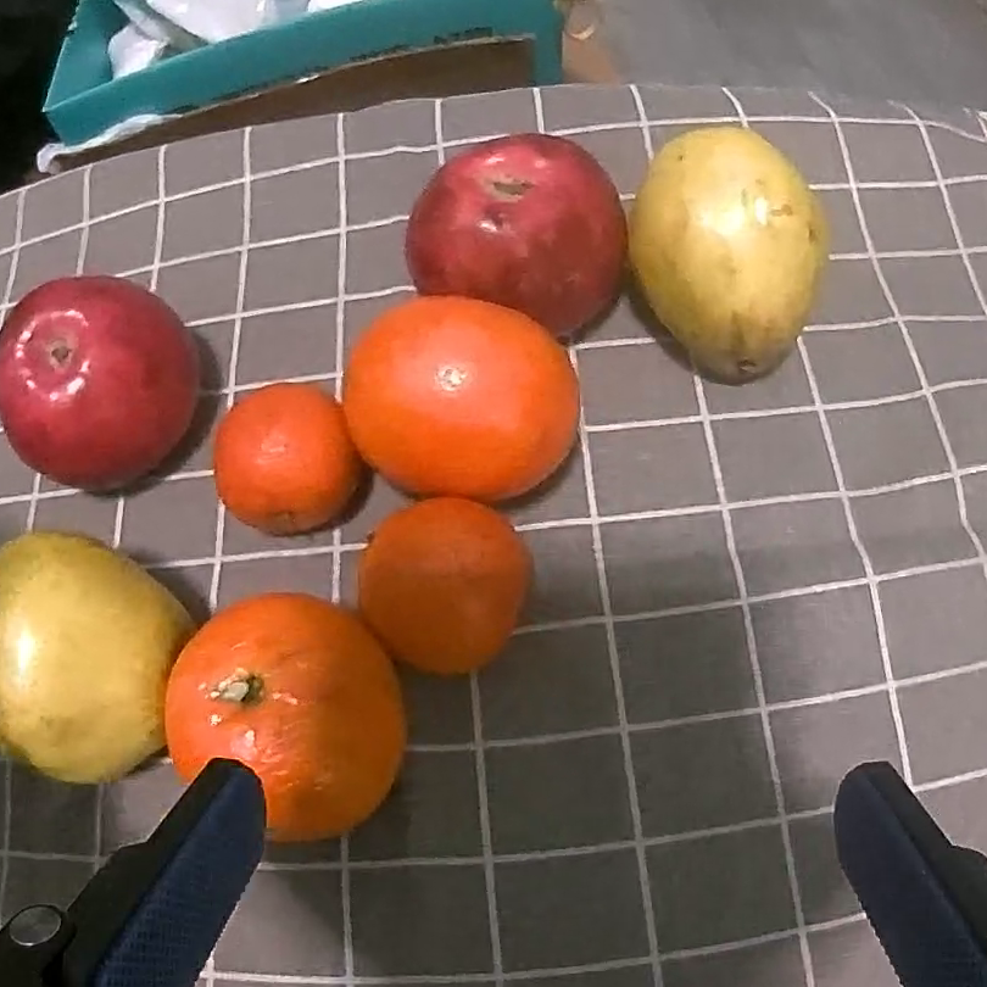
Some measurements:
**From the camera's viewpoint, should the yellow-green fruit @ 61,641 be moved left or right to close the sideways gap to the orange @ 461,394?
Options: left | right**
right

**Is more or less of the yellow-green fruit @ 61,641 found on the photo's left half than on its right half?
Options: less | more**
more

